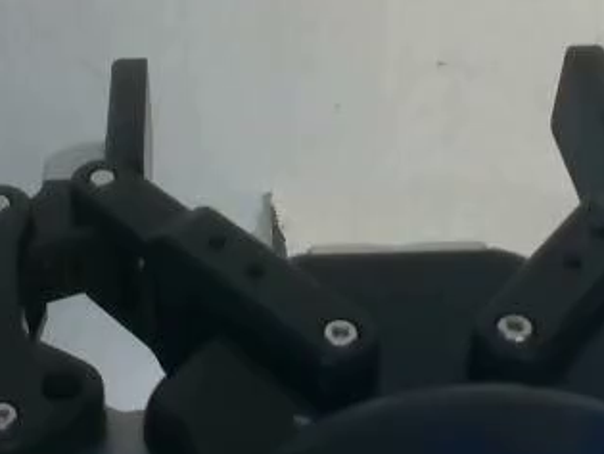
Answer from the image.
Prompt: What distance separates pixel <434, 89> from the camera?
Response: It's 52.5 centimetres away.

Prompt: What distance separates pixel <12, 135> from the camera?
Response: It's 51.2 centimetres away.

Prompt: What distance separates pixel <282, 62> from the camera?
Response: It's 50.6 centimetres away.

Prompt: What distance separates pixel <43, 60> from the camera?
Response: It's 49.0 centimetres away.

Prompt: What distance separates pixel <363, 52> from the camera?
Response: It's 50.8 centimetres away.

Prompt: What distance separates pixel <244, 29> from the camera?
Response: It's 49.3 centimetres away.

